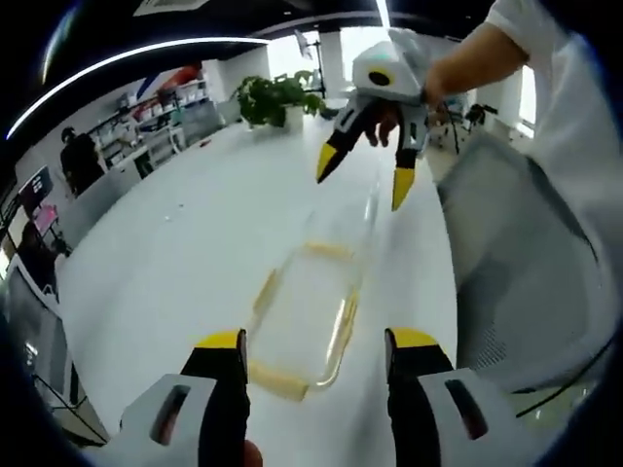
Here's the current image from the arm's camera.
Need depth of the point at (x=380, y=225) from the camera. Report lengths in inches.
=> About 13 in.
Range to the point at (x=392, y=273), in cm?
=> About 26 cm.
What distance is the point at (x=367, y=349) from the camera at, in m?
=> About 0.19 m.
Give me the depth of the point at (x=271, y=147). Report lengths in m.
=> About 0.68 m.
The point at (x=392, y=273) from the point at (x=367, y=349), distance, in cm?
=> About 11 cm.
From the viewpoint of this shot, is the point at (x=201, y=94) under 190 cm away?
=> No.
